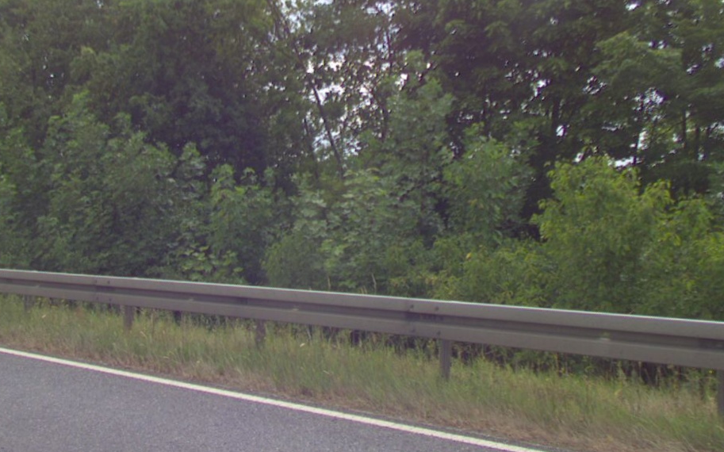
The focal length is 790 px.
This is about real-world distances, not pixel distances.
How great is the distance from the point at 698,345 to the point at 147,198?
8640 millimetres

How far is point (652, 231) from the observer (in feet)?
25.5

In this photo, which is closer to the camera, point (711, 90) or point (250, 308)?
point (250, 308)

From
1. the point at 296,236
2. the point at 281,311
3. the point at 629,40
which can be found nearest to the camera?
the point at 281,311

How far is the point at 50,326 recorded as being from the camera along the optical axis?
9.00 m

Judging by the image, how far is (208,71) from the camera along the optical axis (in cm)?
1735

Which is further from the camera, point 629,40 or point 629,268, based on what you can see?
point 629,40

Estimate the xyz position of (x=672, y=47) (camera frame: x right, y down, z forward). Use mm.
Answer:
(4560, -2620, 12888)

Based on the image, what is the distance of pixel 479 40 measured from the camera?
48.0ft

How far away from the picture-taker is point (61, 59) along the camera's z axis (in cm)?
2217

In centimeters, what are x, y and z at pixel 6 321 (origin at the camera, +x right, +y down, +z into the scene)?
(-429, 114, 905)

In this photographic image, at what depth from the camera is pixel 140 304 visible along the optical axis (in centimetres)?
825

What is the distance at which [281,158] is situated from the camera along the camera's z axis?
853 inches

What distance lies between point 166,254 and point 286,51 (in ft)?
26.1

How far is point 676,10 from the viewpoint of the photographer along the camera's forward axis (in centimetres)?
1532

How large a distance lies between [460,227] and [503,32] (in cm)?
477

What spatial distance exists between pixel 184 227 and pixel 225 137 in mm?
5733

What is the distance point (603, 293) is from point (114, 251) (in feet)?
23.7

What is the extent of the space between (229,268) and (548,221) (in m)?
4.52

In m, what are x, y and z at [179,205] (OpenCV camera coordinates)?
(-2.90, -0.31, 12.31)

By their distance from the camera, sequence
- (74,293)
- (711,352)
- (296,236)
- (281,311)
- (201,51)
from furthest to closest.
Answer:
(201,51) → (296,236) → (74,293) → (281,311) → (711,352)

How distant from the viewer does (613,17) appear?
1472 centimetres

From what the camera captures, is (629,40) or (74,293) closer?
(74,293)
